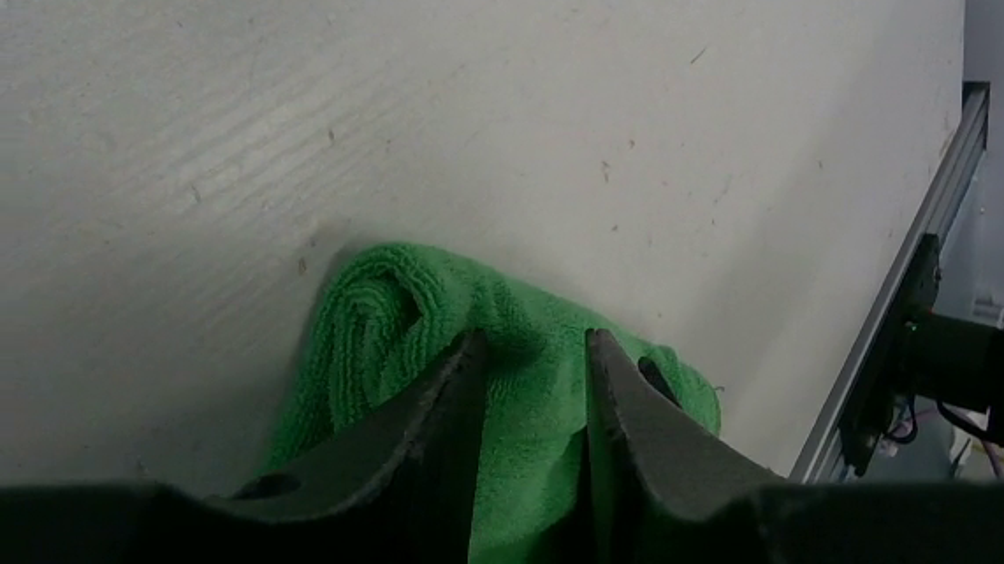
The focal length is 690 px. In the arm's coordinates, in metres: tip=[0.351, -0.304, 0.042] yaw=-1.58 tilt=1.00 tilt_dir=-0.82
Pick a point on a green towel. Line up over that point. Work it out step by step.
Green towel: pixel (400, 303)
Going straight down, the gripper lands at: (497, 321)
Offset right in the picture ~ -0.020 m
Offset up in the picture ~ 0.008 m
Picture right, in the arm's axes = (cos(yaw), sin(yaw)) = (cos(-1.58), sin(-1.58)) = (-0.009, -1.000)
Picture up, in the arm's axes = (-sin(yaw), cos(yaw)) = (1.000, -0.009)
Move = offset right * picture right + offset up * picture up = -0.020 * (-0.009, -1.000) + 0.008 * (1.000, -0.009) = (0.008, 0.020) m
Goal = tip + move = (0.351, -0.304) + (0.008, 0.020) = (0.359, -0.284) m
Distance to move = sqrt(0.008**2 + 0.020**2) = 0.022 m
Already lined up (within 0.02 m)? 0.022 >= 0.02, so no
